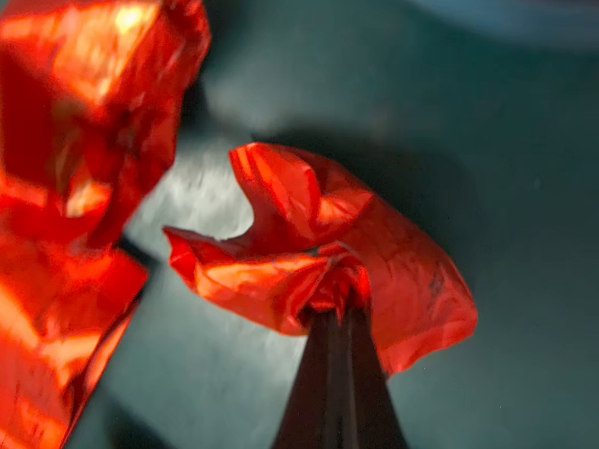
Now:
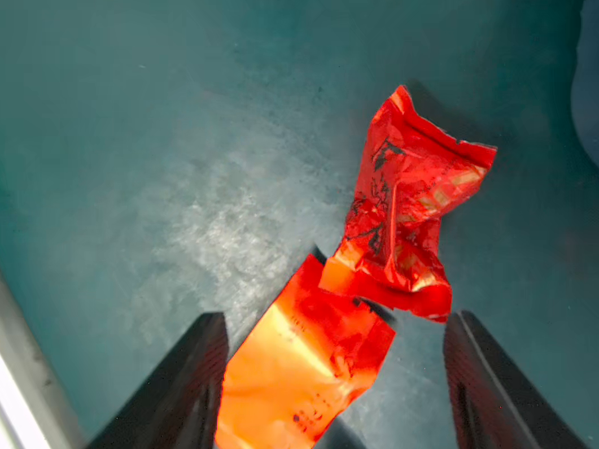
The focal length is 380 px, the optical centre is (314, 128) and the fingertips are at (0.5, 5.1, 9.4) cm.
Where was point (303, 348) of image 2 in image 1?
out of view
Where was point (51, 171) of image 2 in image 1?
out of view
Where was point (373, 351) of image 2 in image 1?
[106, 303]
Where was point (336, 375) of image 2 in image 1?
[45, 340]
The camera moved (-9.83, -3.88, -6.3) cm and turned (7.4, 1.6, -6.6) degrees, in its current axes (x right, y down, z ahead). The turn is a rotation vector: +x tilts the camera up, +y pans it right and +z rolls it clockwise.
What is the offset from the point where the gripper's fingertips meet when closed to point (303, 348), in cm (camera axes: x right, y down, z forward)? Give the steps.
Match in image 1: out of view, so can't triangulate
Depth by eye ≈ 17.3 cm
Right of the camera ≈ -0.5 cm
Down from the camera ≈ 9.4 cm
From the fingertips = (right, down, depth) - fingertips = (-0.5, 9.4, 17.3) - (0.5, 5.1, 9.4) = (-1.0, 4.3, 7.9) cm
Would the fingertips close on that exact spot? no
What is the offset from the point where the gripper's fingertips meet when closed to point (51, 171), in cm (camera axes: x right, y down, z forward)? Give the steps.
Match in image 1: out of view, so can't triangulate
Depth by eye ≈ 21.3 cm
Right of the camera = (x - centre x) · depth / focal length = (51 - 314) · 21.3 / 380 = -14.7 cm
Down from the camera = (y - centre y) · depth / focal length = (171 - 128) · 21.3 / 380 = 2.4 cm
From the fingertips = (right, down, depth) - fingertips = (-14.7, 2.4, 21.3) - (0.5, 5.1, 9.4) = (-15.2, -2.7, 11.9) cm
Would the fingertips close on that exact spot? no
